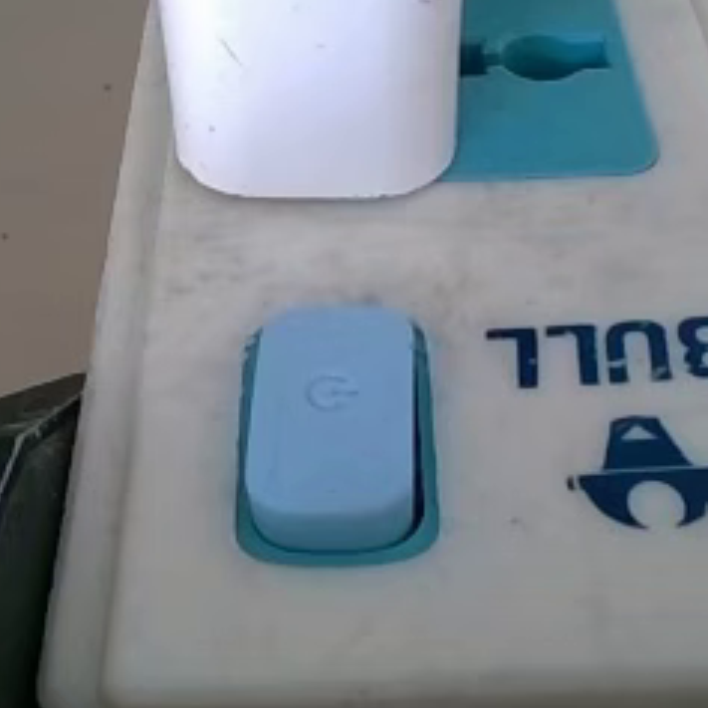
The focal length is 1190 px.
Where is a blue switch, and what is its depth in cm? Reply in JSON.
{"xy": [333, 374], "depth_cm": 7.9}
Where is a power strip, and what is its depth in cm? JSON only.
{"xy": [664, 622], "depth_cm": 7.0}
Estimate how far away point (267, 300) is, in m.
0.09
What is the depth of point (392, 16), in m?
0.08
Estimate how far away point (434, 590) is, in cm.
7.2
